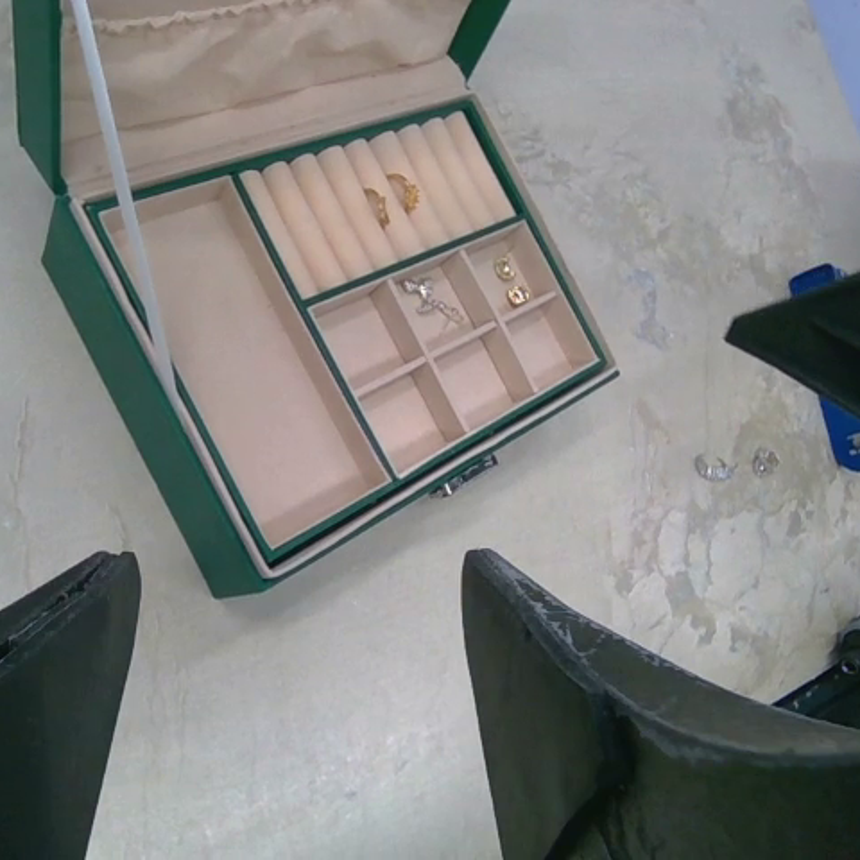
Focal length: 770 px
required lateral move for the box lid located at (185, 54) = left
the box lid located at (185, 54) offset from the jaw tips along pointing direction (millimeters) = 217
